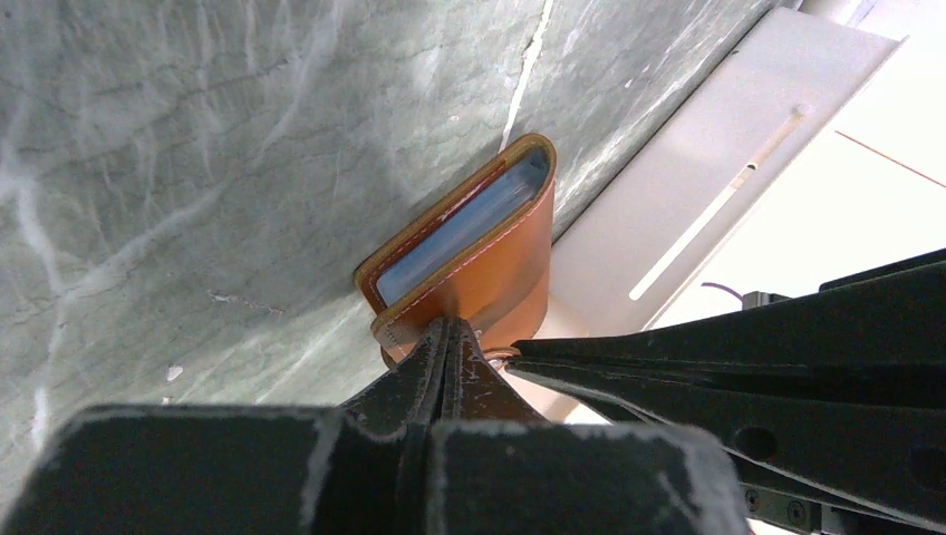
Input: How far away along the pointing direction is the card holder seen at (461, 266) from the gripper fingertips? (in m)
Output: 0.006
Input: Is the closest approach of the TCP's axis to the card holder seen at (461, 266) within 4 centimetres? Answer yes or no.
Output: Yes.
